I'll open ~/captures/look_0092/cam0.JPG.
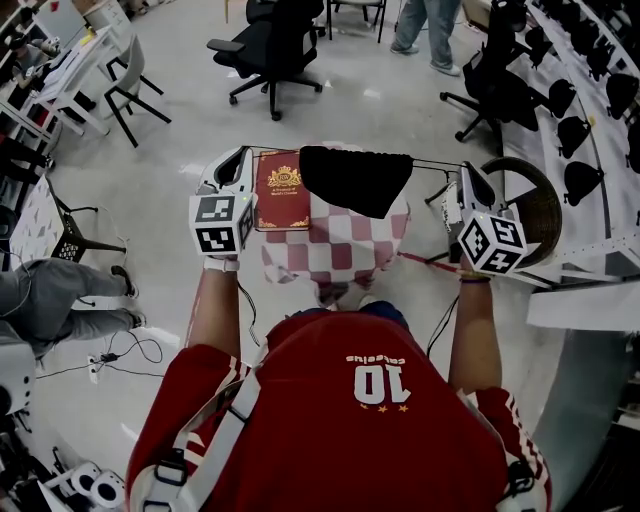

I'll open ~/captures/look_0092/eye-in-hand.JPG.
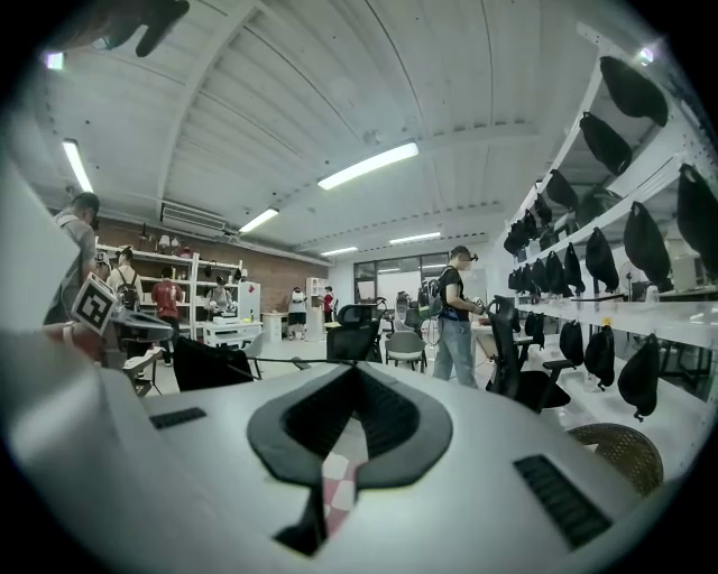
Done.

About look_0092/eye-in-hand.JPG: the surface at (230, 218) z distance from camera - 316 cm
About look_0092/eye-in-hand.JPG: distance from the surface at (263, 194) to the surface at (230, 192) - 58 cm
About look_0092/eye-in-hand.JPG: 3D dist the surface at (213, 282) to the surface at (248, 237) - 157 cm
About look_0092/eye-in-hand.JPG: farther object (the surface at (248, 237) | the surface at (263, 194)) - the surface at (248, 237)
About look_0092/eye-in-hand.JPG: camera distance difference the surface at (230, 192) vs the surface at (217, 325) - 32 cm
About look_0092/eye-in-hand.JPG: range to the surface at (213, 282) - 297 cm
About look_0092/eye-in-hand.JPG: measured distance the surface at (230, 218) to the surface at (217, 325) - 251 cm
